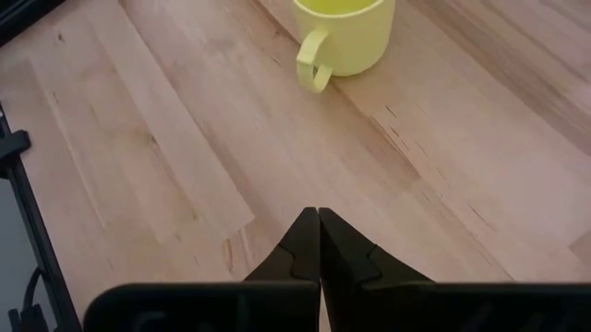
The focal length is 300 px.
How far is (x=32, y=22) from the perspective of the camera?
410 mm

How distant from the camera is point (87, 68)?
0.371 m

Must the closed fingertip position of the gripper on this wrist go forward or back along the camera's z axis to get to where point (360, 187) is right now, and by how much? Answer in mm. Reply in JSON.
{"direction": "forward", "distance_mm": 159}

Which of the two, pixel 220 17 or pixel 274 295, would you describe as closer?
pixel 274 295

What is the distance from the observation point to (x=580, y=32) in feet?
0.886

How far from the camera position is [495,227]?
240 mm

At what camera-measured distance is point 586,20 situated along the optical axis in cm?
27.2

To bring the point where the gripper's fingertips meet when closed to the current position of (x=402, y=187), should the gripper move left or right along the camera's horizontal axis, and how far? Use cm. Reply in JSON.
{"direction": "right", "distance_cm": 8.5}

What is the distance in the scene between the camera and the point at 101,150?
1.092 ft

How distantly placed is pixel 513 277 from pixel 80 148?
44.0 cm

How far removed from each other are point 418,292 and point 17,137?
18.43 inches

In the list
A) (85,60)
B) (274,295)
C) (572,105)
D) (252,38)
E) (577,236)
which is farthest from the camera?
(85,60)

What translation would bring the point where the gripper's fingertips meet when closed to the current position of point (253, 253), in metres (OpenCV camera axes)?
(-0.046, 0.058, 0.161)

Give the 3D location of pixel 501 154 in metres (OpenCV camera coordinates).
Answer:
(0.179, -0.012, 0.253)

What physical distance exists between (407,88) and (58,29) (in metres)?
0.452

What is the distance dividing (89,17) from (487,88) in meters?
0.482

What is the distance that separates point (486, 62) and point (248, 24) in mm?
249

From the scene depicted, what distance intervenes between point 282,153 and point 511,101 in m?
0.211

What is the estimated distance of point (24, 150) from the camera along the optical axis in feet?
1.160

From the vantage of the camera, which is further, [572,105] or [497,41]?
[497,41]

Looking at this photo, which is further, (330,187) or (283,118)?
(283,118)

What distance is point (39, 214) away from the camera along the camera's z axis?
0.327m

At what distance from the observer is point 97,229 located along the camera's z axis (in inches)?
12.12

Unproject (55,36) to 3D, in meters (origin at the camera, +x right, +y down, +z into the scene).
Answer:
(-0.315, -0.176, 0.396)

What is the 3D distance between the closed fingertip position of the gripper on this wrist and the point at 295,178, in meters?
0.173

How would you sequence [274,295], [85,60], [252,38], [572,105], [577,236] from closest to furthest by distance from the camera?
[274,295] → [577,236] → [572,105] → [252,38] → [85,60]

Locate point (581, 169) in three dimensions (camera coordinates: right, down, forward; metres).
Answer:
(0.233, 0.001, 0.240)
